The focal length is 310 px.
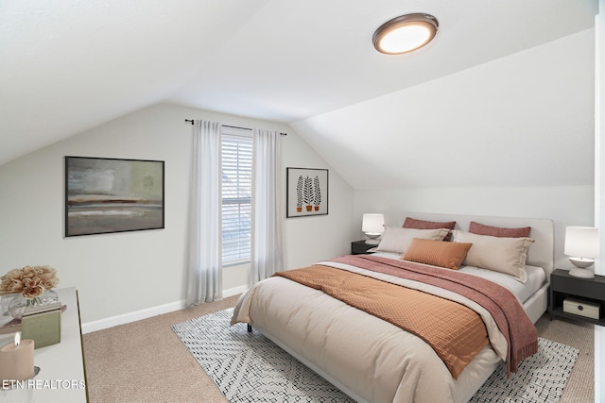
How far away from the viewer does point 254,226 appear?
158 inches

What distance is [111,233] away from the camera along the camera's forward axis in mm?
3018

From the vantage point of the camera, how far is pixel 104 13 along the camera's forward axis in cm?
93

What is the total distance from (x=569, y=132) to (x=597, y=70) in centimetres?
288

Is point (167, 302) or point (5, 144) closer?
point (5, 144)

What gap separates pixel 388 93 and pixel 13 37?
9.29ft

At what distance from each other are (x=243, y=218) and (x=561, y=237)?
3554mm

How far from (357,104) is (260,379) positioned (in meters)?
2.78

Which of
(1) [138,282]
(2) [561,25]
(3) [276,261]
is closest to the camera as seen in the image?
(2) [561,25]

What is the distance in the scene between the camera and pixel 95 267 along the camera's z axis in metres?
2.94

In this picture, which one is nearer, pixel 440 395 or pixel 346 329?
pixel 440 395

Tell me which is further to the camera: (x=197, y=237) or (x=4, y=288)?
(x=197, y=237)

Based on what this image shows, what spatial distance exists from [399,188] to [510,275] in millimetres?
1972

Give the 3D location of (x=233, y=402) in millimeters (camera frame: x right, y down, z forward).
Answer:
(-440, 1292, 1978)

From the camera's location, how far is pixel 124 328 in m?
2.99

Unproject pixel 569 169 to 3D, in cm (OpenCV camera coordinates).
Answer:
(257, -31, 297)

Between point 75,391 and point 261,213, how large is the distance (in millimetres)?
3080

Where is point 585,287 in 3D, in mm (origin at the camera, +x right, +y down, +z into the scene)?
(2534, 770, 2758)

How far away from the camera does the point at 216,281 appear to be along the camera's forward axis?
3.69 metres

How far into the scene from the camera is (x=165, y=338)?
2818mm

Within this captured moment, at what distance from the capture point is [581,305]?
2844 mm

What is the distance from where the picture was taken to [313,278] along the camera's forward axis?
2723 mm

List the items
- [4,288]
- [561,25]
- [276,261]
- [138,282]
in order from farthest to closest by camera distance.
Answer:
[276,261], [138,282], [561,25], [4,288]
